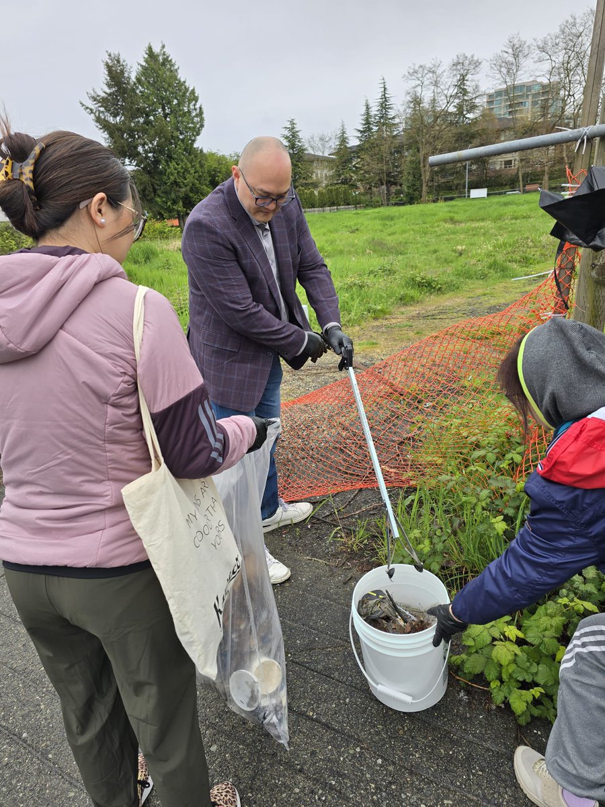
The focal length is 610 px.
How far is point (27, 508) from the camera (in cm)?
114.1
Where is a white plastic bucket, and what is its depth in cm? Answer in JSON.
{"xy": [402, 654], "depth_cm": 155.3}
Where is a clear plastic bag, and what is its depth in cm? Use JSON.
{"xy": [251, 606], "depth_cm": 161.4}
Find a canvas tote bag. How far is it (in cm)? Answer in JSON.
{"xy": [183, 541], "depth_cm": 116.7}
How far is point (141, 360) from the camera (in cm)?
107.6
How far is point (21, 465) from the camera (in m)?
1.119
